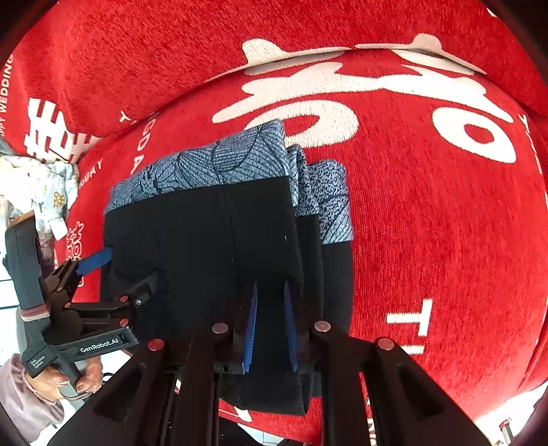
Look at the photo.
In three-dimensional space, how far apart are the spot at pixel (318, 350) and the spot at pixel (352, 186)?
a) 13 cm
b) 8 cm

a)

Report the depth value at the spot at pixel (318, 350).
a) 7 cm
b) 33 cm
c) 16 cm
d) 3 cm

a)

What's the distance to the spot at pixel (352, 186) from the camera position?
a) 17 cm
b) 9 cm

a)

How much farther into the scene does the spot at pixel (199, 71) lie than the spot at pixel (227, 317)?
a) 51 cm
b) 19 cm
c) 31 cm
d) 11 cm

d)

